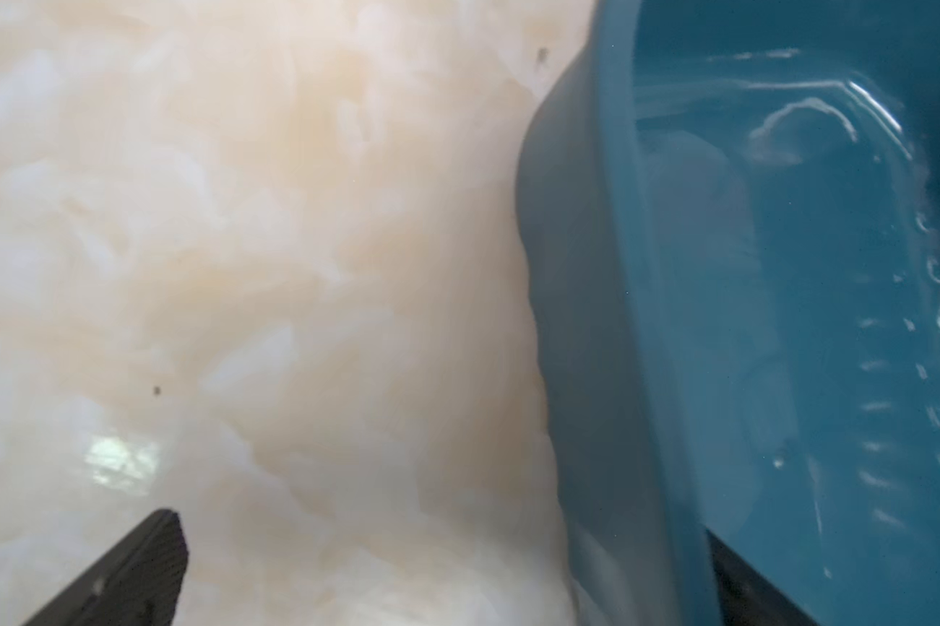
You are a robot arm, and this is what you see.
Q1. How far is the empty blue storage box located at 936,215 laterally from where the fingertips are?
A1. Right: 16.0 cm.

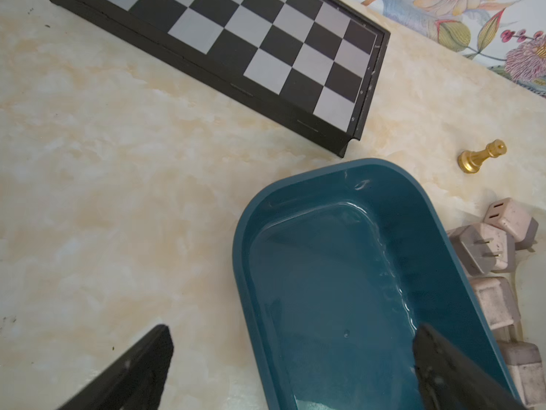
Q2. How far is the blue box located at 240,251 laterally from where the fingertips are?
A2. Left: 3.3 cm.

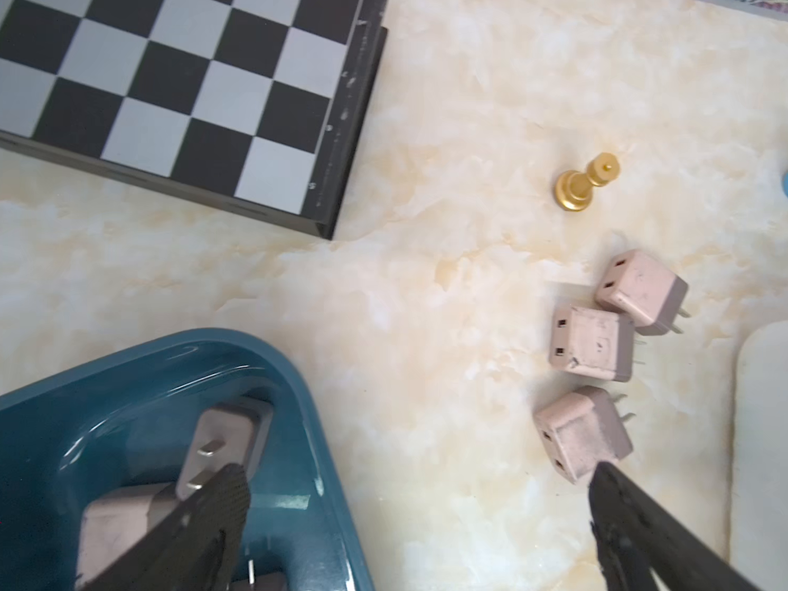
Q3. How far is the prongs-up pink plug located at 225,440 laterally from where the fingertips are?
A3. Left: 9.4 cm.

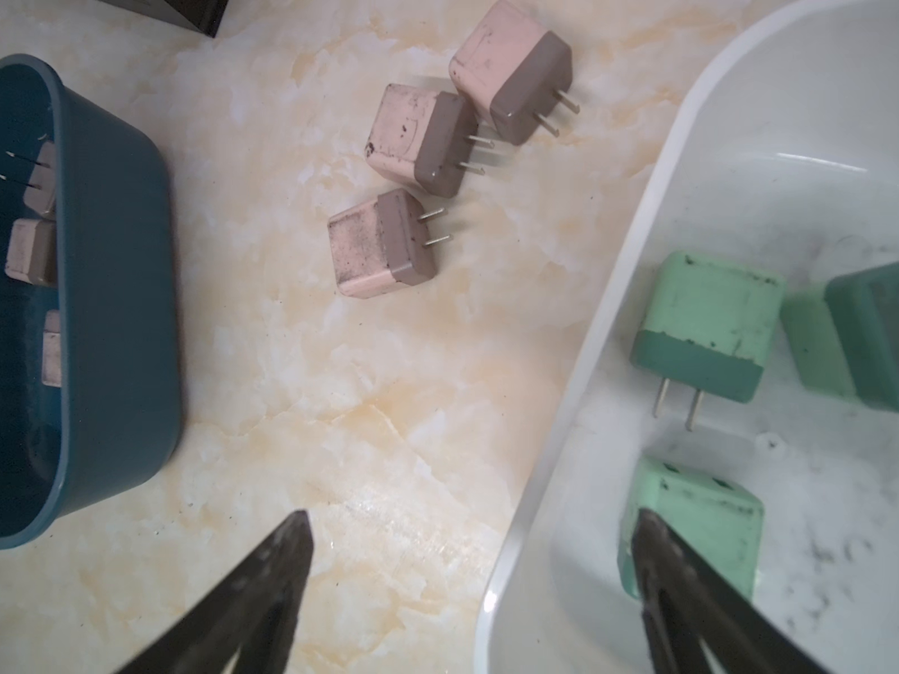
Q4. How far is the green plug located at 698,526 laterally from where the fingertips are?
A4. Right: 8.0 cm.

